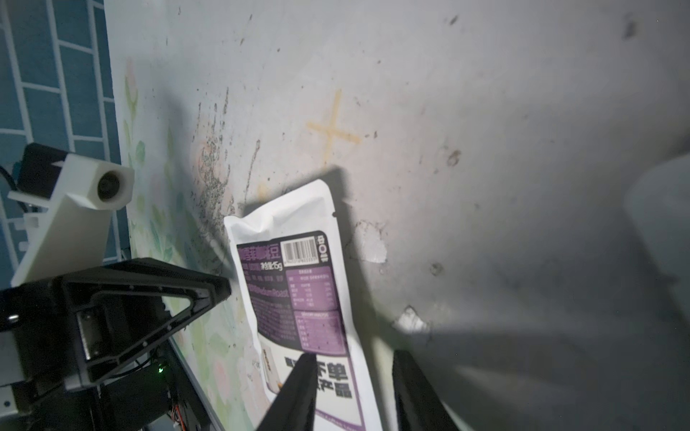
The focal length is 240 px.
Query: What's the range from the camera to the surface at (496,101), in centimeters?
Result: 6.9
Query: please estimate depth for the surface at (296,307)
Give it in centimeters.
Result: 12.3
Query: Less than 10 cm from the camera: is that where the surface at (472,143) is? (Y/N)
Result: Y.
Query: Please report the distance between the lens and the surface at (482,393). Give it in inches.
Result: 3.2
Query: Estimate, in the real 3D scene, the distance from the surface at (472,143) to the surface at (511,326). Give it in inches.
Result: 2.1
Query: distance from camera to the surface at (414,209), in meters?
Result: 0.088
